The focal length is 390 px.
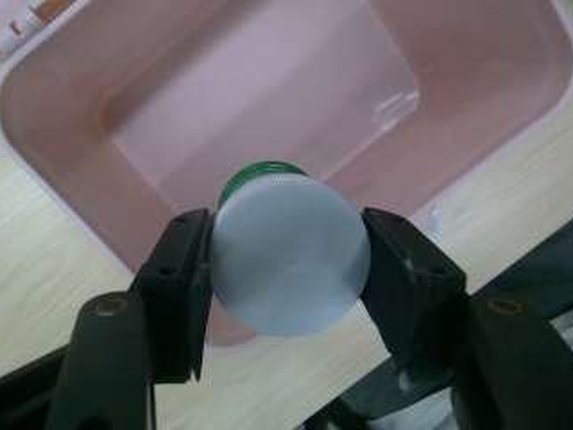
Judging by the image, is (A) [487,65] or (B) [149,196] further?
(B) [149,196]

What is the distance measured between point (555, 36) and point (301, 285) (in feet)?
0.56

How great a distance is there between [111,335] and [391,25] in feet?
0.94

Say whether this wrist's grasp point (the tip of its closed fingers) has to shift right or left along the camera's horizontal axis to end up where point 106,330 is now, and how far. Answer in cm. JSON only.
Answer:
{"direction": "left", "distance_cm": 2.8}

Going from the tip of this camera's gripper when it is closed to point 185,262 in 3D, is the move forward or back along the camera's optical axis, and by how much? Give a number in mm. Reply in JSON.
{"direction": "back", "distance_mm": 37}

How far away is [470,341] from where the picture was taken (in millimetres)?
71

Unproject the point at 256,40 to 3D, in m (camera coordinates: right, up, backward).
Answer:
(-0.021, 0.122, -0.270)

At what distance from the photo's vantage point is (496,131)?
201 millimetres

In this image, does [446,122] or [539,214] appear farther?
[539,214]

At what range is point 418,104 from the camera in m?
0.30

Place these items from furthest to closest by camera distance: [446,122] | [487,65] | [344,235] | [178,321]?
[446,122] > [487,65] > [344,235] > [178,321]

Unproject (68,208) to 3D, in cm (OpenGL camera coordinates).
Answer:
(-9.1, 0.3, -15.4)

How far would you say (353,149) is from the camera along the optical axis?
302 millimetres

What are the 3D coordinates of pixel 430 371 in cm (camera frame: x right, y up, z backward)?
(2.9, -3.1, -8.1)

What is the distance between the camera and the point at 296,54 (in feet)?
0.91

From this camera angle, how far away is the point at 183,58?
26.4 centimetres

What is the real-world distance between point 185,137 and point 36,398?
0.24 metres

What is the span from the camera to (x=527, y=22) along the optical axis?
189 mm

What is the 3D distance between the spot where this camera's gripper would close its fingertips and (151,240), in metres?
0.12

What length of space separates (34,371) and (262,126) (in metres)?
0.24

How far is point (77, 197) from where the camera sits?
16.6cm

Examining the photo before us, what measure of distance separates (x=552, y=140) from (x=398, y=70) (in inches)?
5.74

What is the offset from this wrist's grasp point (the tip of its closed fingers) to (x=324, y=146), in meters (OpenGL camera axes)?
(0.030, 0.060, -0.184)

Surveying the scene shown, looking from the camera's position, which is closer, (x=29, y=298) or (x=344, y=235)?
(x=344, y=235)

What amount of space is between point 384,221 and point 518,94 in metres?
0.15

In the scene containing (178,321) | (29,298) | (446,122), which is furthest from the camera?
(29,298)

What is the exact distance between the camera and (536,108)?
0.19 meters
